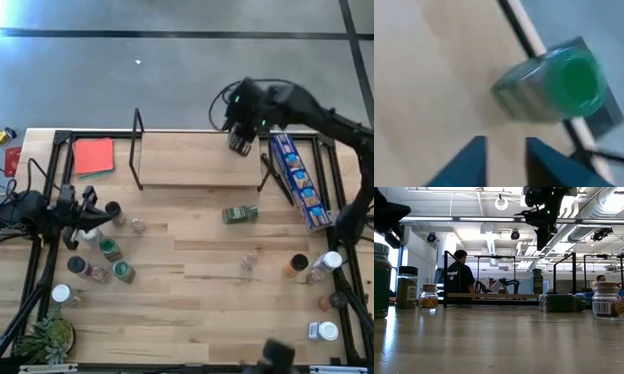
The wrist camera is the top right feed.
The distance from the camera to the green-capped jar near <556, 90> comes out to 7.1 in.
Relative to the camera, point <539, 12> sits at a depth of 46.2 in.
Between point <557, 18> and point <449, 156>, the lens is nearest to point <449, 156>.
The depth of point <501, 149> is 10.9 in.
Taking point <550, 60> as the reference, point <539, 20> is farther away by 38.8 in.
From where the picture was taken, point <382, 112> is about 9.7 in away.
